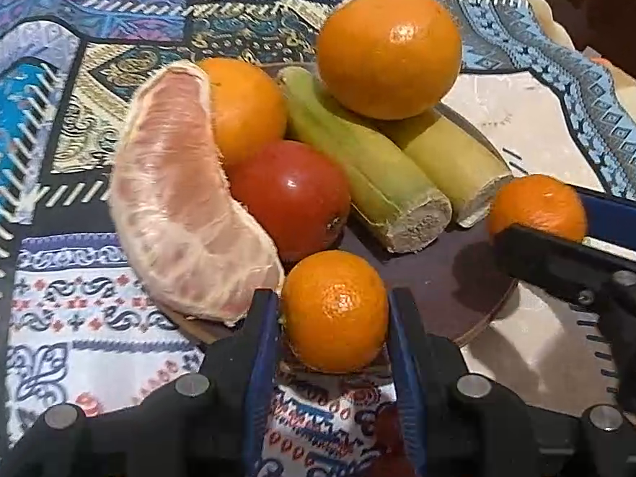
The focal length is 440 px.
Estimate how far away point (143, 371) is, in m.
0.149
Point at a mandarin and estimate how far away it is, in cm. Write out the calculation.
Position in the image: (335, 310)
Opposite edges: (331, 250), (338, 374)
Size in the image = √((338 − 331)² + (374 − 250)²) = 124 px
True size ≈ 3.2 cm
Depth = focal length × true size / size in the image = 440 × 3.2 / 124 = 11.4 cm
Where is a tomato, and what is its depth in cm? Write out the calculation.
Position in the image: (292, 197)
Opposite edges: (260, 223), (338, 165)
Size in the image = √((338 − 260)² + (223 − 165)²) = 97 px
True size ≈ 3.8 cm
Depth = focal length × true size / size in the image = 440 × 3.8 / 97 = 17.2 cm
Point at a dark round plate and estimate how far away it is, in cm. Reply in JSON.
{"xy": [467, 294], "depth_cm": 17.5}
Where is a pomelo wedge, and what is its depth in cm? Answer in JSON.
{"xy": [184, 200], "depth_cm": 14.7}
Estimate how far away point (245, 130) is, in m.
0.181
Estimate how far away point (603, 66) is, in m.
0.324
